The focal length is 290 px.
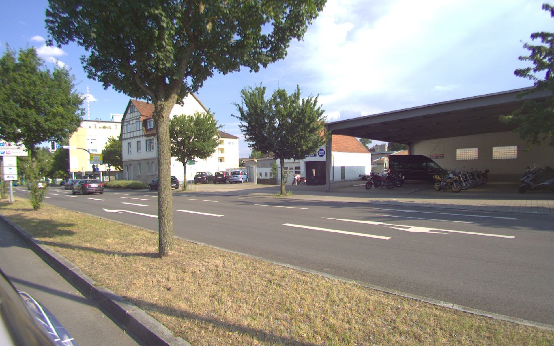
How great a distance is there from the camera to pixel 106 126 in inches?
2783

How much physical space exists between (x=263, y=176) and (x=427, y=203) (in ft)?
176

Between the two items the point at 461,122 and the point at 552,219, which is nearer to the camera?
the point at 552,219

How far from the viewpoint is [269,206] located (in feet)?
44.5

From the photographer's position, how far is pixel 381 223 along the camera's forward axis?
27.6ft

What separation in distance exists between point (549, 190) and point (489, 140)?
57.8 ft

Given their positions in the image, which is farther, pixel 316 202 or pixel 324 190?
pixel 324 190

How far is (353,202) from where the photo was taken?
14.6m

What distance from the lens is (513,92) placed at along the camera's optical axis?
1403 cm

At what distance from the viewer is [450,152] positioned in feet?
108

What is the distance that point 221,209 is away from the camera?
12.8m

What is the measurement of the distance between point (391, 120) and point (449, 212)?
8.33m

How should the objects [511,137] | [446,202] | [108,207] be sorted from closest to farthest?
[446,202]
[108,207]
[511,137]

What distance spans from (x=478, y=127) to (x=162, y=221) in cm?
2670

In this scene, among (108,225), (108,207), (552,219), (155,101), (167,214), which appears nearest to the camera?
(155,101)

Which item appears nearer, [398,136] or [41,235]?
[41,235]

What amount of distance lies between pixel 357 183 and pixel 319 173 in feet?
24.8

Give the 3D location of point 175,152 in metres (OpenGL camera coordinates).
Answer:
(-9.13, 1.75, -27.12)

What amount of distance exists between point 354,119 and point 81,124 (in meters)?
15.3

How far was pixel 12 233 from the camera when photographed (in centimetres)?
773

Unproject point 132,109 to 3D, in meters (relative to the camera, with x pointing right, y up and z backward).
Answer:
(-19.60, 8.50, -40.39)

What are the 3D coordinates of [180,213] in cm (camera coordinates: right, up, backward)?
(-369, -162, -1154)

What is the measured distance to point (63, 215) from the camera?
1056 centimetres
